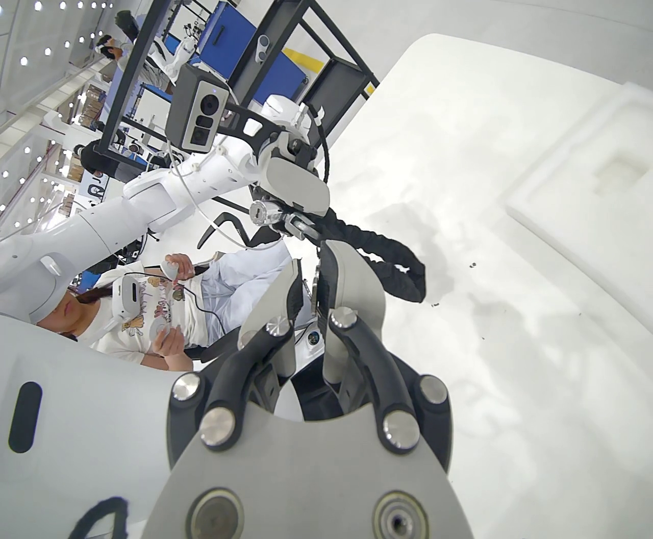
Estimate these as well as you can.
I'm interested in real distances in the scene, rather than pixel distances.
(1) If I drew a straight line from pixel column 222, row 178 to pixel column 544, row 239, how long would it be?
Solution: 47.4 centimeters.
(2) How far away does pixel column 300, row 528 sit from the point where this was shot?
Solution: 4.3 centimeters.
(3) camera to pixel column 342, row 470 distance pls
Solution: 5.2 centimeters.
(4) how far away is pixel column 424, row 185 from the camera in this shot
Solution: 44.6 centimeters.
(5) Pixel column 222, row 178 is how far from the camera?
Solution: 40.2 centimeters.
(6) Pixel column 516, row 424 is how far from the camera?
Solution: 28.4 centimeters.
